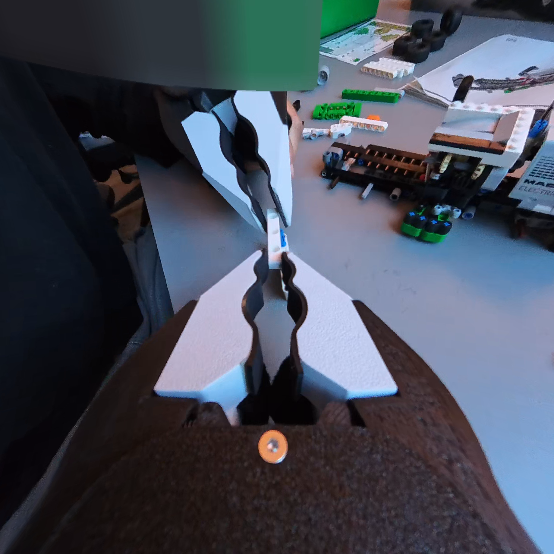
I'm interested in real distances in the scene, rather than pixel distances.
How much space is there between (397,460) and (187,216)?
0.856ft

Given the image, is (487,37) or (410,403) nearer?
(410,403)

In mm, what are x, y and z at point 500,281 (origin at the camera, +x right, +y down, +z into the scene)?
(152, 3, 165)

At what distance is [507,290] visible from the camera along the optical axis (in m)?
0.161

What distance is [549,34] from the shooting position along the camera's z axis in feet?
1.037

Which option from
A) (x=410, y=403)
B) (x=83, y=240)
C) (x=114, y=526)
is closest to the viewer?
(x=114, y=526)

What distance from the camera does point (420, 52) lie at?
328mm

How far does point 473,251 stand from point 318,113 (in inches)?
9.48

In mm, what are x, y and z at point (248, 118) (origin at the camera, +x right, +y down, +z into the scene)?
(-19, -106, 163)

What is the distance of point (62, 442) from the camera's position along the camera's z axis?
25.1 centimetres

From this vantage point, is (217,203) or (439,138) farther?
(217,203)

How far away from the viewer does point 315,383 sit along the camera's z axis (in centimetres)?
6.8

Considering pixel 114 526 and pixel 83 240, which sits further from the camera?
pixel 83 240

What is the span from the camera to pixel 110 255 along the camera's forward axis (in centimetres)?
29.9

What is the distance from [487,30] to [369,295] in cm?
46.9

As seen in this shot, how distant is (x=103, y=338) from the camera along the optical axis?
0.913ft

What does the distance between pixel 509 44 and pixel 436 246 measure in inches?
13.77

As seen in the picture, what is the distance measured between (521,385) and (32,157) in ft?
1.223

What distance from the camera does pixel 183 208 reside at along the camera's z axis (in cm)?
26.5

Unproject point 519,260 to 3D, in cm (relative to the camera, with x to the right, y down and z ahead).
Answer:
(17.0, -1.2, 17.0)

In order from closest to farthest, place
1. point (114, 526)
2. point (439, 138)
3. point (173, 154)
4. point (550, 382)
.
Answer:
point (114, 526), point (550, 382), point (439, 138), point (173, 154)

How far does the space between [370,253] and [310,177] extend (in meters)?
0.112

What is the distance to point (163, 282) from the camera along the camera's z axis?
0.389 meters
